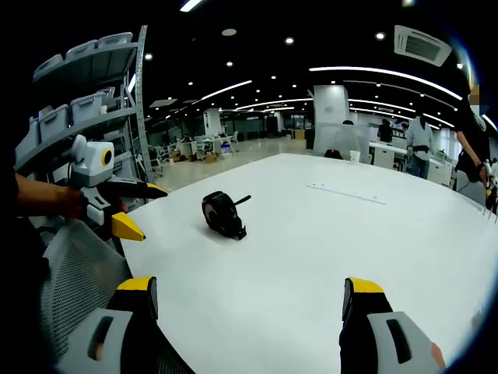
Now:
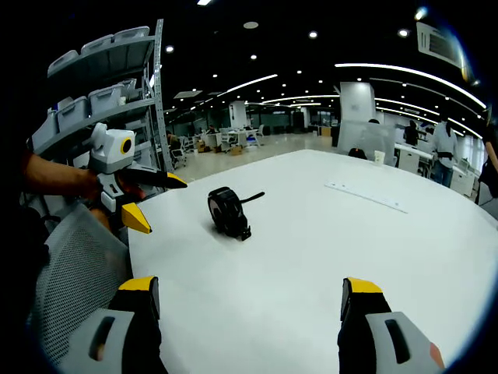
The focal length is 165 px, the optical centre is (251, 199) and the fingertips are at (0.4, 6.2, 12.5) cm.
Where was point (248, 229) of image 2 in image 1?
[244, 229]
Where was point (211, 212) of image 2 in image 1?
[205, 216]
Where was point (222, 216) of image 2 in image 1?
[218, 219]
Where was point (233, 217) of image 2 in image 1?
[228, 219]
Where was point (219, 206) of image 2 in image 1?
[215, 209]
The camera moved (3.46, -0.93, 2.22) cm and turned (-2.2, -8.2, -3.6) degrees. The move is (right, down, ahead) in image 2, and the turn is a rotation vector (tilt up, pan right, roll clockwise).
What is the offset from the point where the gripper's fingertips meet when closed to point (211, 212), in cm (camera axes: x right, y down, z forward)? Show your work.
Same point in image 1: (205, 216)
Lens distortion: small
Without the rotation = (205, 216) rotated by (2.2, 8.2, 3.6) degrees = (229, 207)
Disparity in x = 229 − 211 = 18 px
Pixels from centre = 229 − 251 = -22 px
Depth = (focal length × move right − pixels from centre × move ahead) / disparity = (165 × 3.46 − (-22) × 2.22) / 18 = (570.9 − (-48.84)) / 18 = 619.74 / 18 = 34.4 cm
Right of the camera ≈ -8.6 cm
Down from the camera ≈ 2.8 cm
Offset = (right, down, depth) − fingertips = (-8.6, 2.8, 34.4) − (0.4, 6.2, 12.5) = (-9.0, -3.4, 21.9) cm
Between the fingers? no
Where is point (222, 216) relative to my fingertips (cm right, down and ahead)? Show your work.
Same point in image 1: (218, 219)
Lens distortion: small
Without the rotation = (218, 219) rotated by (2.2, 8.2, 3.6) degrees = (241, 211)
Disparity in x = 241 − 222 = 19 px
Pixels from centre = 241 − 251 = -10 px
Depth = (focal length × move right − pixels from centre × move ahead) / disparity = (165 × 3.46 − (-10) × 2.22) / 19 = (570.9 − (-22.2)) / 19 = 593.1 / 19 = 31.2 cm
Right of the camera ≈ -5.5 cm
Down from the camera ≈ 3.4 cm
Offset = (right, down, depth) − fingertips = (-5.5, 3.4, 31.2) − (0.4, 6.2, 12.5) = (-5.9, -2.8, 18.7) cm
Between the fingers? no
